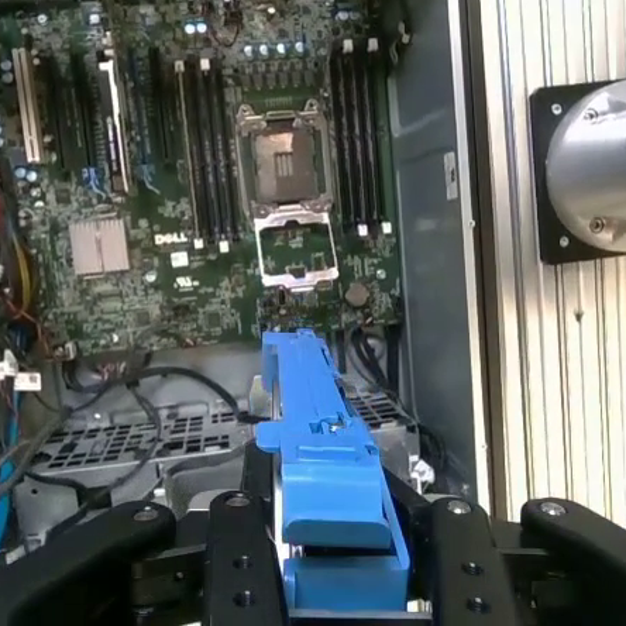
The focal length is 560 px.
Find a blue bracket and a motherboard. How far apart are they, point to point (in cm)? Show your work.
Blue bracket: at (337, 499), depth ≈ 11.1 cm
Motherboard: at (189, 133), depth ≈ 46.0 cm
Offset in the image plane ≈ 19.1 cm
Depth offset = 46.0 − 11.1 = 34.9 cm
Total distance = √(offset in the image plane² + depth offset²) = √(19.1² + 34.9²) = 39.8 cm
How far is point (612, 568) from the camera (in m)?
0.09
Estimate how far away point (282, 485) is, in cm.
11.5
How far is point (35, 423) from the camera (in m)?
0.45
